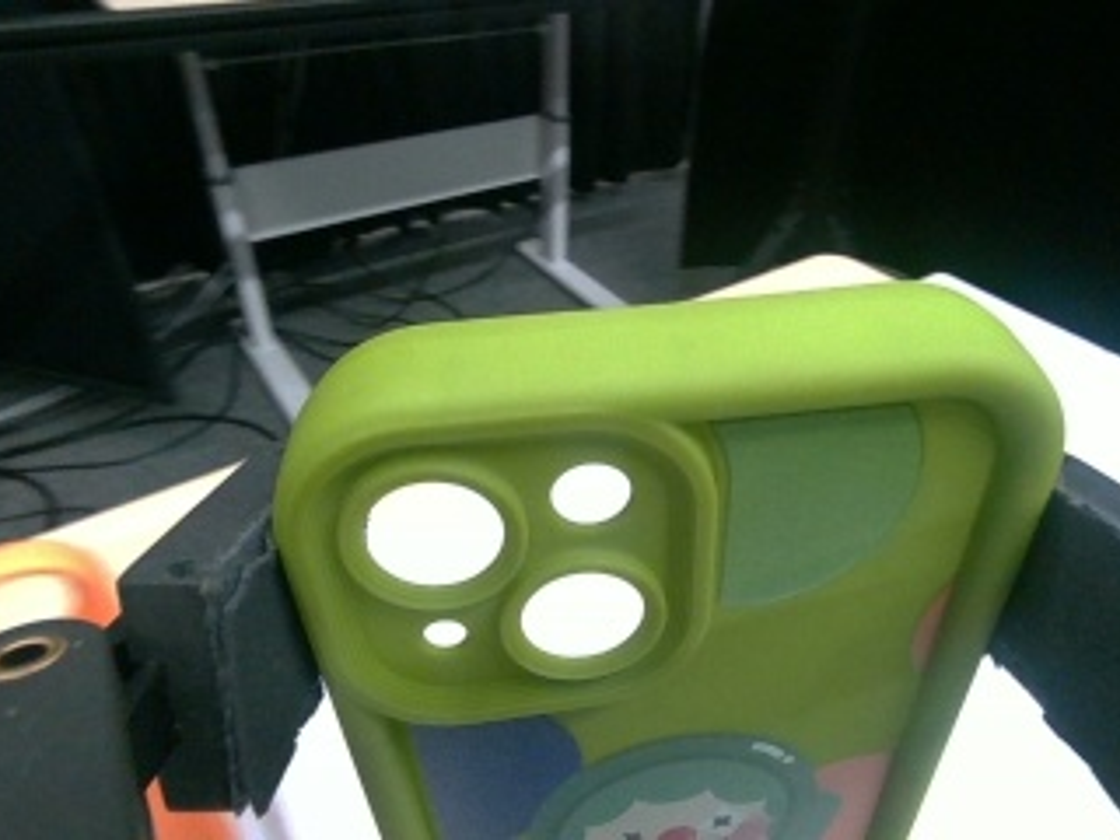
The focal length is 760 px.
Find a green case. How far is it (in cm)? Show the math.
Position in the image: (656, 519)
Edge pixels: (285, 561), (1016, 561)
Size in pixels = 1016 - 285 = 731 px
True size ≈ 7.4 cm
Distance from the camera = focal length × true size / size in pixels = 760 × 7.4 / 731 = 7.7 cm
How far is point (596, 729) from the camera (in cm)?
8.8
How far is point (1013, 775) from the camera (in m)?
0.276
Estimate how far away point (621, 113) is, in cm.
227.7
